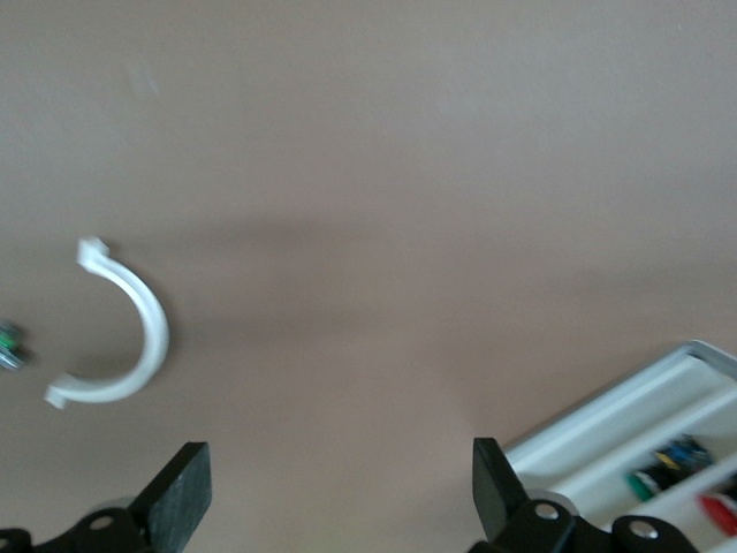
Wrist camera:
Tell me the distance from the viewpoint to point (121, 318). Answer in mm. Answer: About 482 mm
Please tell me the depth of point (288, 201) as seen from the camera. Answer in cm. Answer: About 45.1 cm
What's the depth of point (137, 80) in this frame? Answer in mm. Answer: About 415 mm
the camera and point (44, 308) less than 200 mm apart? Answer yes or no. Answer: No
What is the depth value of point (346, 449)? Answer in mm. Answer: About 538 mm
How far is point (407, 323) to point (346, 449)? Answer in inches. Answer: About 7.0 in
